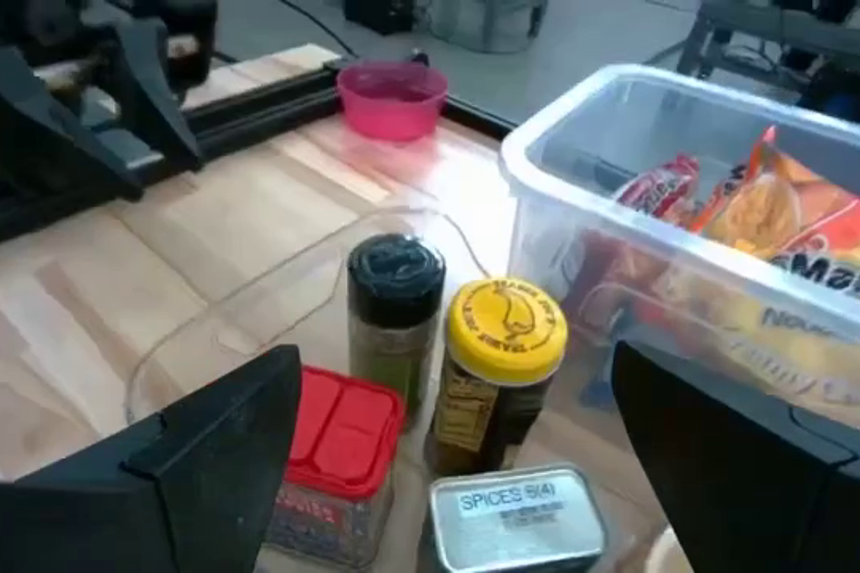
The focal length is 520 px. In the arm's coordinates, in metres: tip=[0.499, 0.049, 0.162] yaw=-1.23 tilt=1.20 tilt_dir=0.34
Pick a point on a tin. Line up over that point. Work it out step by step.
Tin: pixel (513, 518)
Where the gripper would land: (446, 557)
Error right in the picture ≈ 0.025 m
Error up in the picture ≈ 0.013 m
Picture right, in the arm's axes = (cos(yaw), sin(yaw)) = (cos(-1.23), sin(-1.23)) = (0.334, -0.942)
Picture up, in the arm's axes = (-sin(yaw), cos(yaw)) = (0.942, 0.334)
Move = error right × picture right + error up × picture up = 0.025 × (0.334, -0.942) + 0.013 × (0.942, 0.334) = (0.021, -0.019) m
Goal = tip + move = (0.499, 0.049) + (0.021, -0.019) = (0.520, 0.030) m
Length of the move = √(0.021² + (-0.019)²) = 0.028 m
Lined up before moving (within 0.02 m)? 0.028 ≥ 0.02, so no
